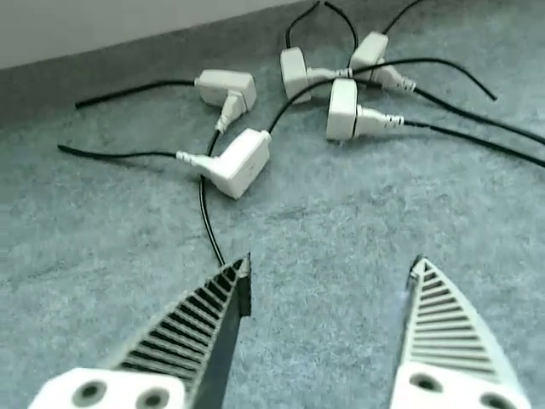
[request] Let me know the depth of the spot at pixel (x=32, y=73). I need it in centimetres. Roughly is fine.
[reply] 40 cm
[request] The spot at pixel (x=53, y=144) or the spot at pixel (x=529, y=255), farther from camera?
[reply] The spot at pixel (x=53, y=144)
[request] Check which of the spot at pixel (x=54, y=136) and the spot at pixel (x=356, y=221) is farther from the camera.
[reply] The spot at pixel (x=54, y=136)
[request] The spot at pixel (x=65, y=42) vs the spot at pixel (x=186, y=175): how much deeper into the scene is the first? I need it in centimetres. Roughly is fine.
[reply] 13 cm
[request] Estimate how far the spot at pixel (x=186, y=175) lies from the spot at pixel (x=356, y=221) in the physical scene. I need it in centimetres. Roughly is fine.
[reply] 13 cm
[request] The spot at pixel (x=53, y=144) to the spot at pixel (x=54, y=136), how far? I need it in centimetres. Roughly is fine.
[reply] 1 cm
